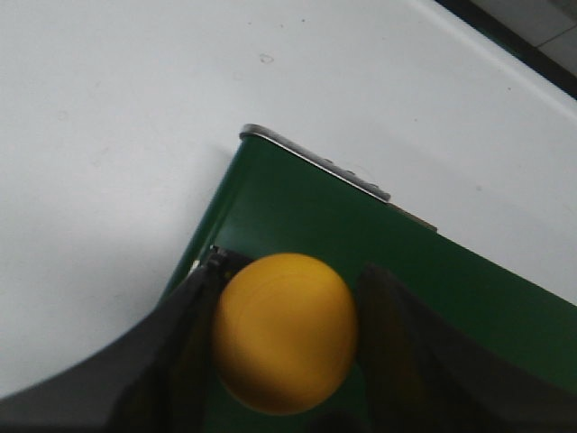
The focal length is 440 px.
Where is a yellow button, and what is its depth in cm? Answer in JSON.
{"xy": [285, 325], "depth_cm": 11.1}
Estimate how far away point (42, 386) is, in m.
0.07
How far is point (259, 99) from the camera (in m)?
0.29
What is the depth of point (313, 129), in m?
0.29
